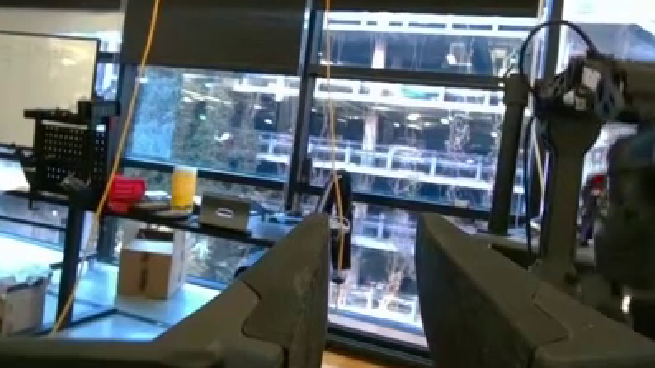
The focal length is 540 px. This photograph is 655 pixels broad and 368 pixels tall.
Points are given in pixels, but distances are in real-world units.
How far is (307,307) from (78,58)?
3668 millimetres

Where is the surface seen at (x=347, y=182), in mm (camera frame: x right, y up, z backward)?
(110, 14, -3002)

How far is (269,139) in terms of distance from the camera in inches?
132.35

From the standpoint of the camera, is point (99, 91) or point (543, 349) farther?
point (99, 91)

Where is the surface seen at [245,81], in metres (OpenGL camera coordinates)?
(-0.531, 0.660, -3.393)

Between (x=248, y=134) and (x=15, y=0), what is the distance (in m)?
2.15

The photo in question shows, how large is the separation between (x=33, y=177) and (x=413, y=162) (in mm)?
1957

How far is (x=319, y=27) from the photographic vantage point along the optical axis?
3.23 m

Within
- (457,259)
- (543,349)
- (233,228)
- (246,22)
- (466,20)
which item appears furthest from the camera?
(246,22)

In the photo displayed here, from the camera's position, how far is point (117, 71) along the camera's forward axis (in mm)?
3593

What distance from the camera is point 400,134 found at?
10.260ft

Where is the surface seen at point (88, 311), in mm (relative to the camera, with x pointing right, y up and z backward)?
(-1377, -727, -3102)

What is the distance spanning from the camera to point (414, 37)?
3053mm

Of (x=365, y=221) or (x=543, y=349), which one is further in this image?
(x=365, y=221)

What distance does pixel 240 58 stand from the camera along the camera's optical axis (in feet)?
11.05

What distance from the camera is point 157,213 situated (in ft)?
7.40

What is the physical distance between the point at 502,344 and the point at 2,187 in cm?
426.8

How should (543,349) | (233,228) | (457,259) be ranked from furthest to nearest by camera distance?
1. (233,228)
2. (457,259)
3. (543,349)

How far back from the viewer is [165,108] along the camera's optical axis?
140.95 inches

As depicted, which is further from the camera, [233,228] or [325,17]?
[325,17]

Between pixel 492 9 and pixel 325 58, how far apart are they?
996 millimetres

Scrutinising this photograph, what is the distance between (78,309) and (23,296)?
556 millimetres

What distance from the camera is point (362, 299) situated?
10.677 feet
